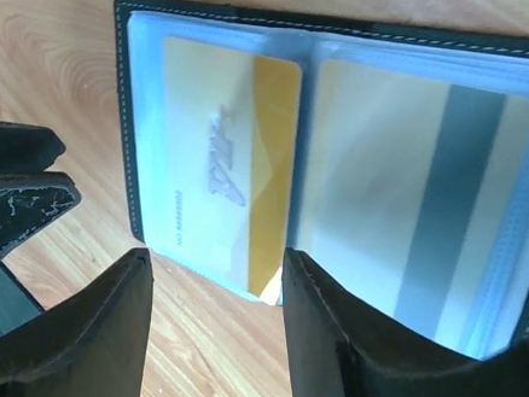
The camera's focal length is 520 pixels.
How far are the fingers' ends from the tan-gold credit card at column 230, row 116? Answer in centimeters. Approximately 4.9 cm.
